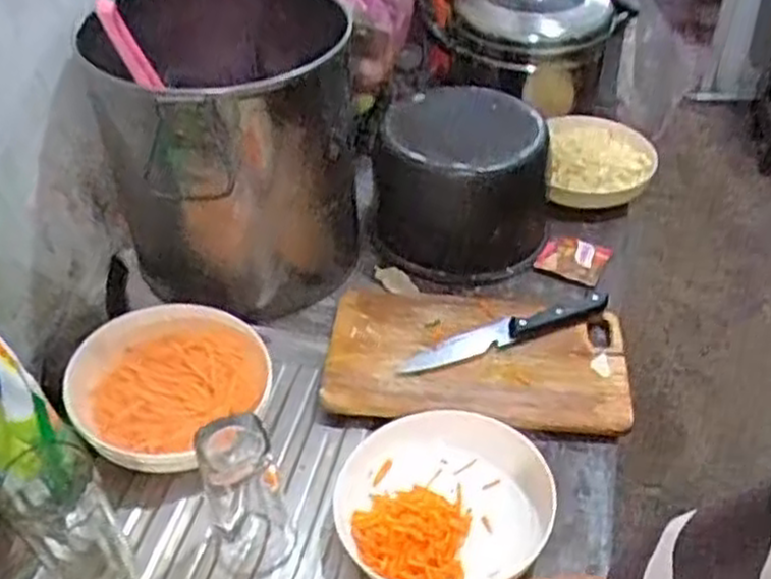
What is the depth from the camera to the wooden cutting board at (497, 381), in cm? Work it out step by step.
Edges: (325, 354), (630, 381)
Actual size across the line of sight ≈ 32.6 cm
Size in the image = √((630 − 325)² + (381 − 354)²) = 306 px
Focal length ≈ 800 px
Depth = focal length × actual size / size in the image = 800 × 32.6 / 306 = 85.2 cm
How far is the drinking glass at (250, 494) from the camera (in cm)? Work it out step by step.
Edges: (221, 419), (265, 575)
Actual size across the line of sight ≈ 13.5 cm
Size in the image = √((265 − 221)² + (575 − 419)²) = 162 px
Depth = focal length × actual size / size in the image = 800 × 13.5 / 162 = 66.7 cm
